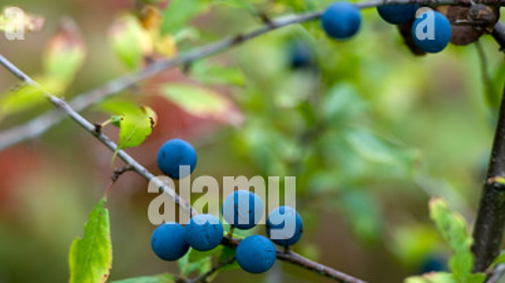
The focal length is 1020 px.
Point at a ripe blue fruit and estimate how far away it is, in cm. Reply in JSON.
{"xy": [431, 32], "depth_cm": 30.1}
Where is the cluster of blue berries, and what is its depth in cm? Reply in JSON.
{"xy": [231, 212], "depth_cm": 29.1}
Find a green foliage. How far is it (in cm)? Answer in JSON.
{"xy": [91, 259], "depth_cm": 30.5}
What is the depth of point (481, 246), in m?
0.33
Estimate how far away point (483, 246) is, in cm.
33.2
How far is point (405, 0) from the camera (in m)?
0.30
